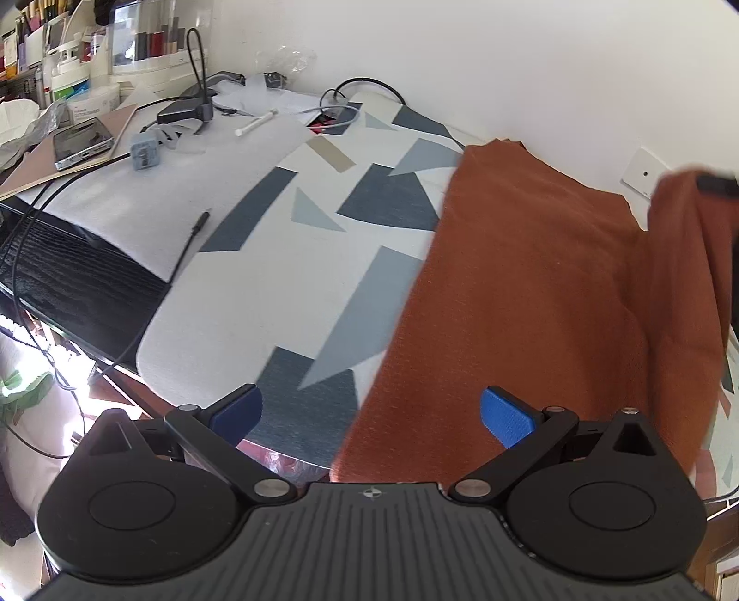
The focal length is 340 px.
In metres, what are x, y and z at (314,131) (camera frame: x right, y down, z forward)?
(-0.086, -0.265, 0.470)

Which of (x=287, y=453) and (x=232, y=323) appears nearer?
(x=287, y=453)

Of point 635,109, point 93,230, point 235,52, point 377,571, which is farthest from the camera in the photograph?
point 235,52

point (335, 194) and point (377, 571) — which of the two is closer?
point (377, 571)

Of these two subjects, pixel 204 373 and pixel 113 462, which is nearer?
pixel 113 462

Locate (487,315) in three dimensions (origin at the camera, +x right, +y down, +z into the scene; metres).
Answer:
(0.095, 0.008, 0.271)

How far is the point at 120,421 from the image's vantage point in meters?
0.07

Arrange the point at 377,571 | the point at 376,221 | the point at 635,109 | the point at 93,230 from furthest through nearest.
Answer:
1. the point at 635,109
2. the point at 376,221
3. the point at 93,230
4. the point at 377,571

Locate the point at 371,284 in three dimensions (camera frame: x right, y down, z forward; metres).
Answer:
(0.000, -0.018, 0.282)

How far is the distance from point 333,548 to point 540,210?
1.592 feet

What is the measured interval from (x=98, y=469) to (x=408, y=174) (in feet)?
1.42

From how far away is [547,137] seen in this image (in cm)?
54.6

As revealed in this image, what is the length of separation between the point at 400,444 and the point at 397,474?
0.02 meters

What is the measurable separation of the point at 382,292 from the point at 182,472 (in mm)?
229

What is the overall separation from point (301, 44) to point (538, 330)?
0.63 meters

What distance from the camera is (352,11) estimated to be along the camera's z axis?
1.467ft

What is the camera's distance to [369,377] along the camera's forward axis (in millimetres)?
225

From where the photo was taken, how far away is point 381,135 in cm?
49.0

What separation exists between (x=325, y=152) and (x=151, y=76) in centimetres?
38.6

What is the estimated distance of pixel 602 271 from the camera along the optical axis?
37.4cm

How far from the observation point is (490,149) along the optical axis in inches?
19.93

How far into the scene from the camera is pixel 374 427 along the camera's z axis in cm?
19.6

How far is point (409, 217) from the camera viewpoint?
0.35 m
